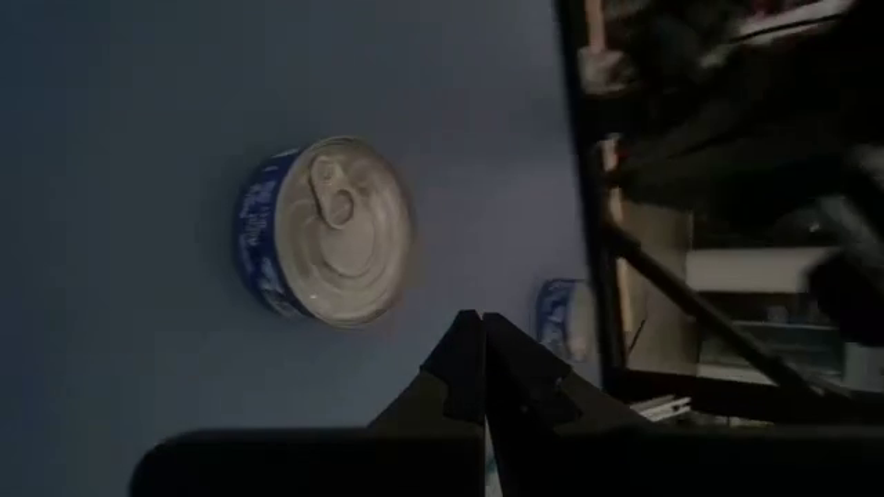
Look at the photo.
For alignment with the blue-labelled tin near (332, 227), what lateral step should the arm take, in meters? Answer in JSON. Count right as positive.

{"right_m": -0.061}

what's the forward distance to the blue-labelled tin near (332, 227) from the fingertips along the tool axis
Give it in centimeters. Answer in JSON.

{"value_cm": 9.5}

